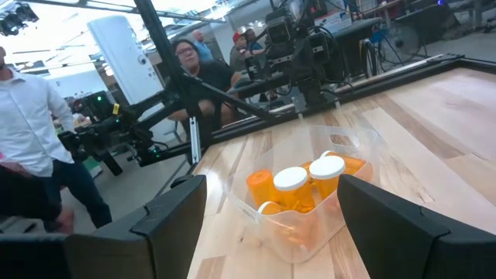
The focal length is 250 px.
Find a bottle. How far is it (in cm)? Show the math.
Location: (295, 198)
Edges: (277, 194), (310, 187)
Size in the image = √((310 − 277)² + (194 − 187)²) = 34 px
Real size ≈ 4.2 cm
Distance = focal length × real size ÷ size in the image = 250 × 4.2 ÷ 34 = 30.9 cm
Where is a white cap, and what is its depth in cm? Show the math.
Location: (290, 178)
Edges: (274, 182), (307, 174)
Size in the image = √((307 − 274)² + (182 − 174)²) = 34 px
Real size ≈ 4.2 cm
Distance = focal length × real size ÷ size in the image = 250 × 4.2 ÷ 34 = 30.9 cm
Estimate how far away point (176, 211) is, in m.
0.074
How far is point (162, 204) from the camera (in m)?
0.075
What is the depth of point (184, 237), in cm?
8.0
